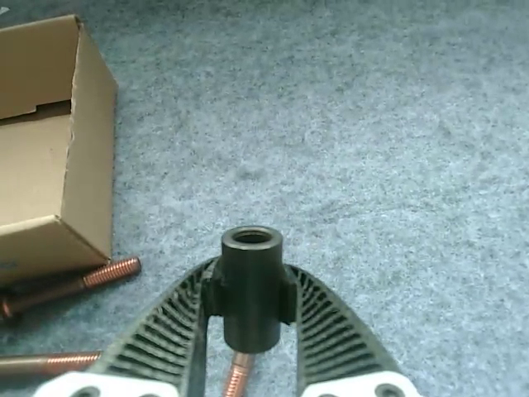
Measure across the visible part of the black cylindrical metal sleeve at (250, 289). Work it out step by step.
Real size ≈ 1.7 cm
Endpoints: (223, 292), (280, 287)
Apparent size = √((280 - 223)² + (292 - 287)²) = 57 px
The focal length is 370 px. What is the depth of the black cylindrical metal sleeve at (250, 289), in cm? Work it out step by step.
Distance from the camera = focal length · real size / apparent size = 370 · 1.7 / 57 = 11.0 cm
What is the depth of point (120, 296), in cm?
19.5
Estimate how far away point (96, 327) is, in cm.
18.8
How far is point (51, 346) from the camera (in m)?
0.184
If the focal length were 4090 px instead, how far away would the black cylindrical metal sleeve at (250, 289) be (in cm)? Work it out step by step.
Distance from the camera = focal length · real size / apparent size = 4090 · 1.7 / 57 = 122.0 cm
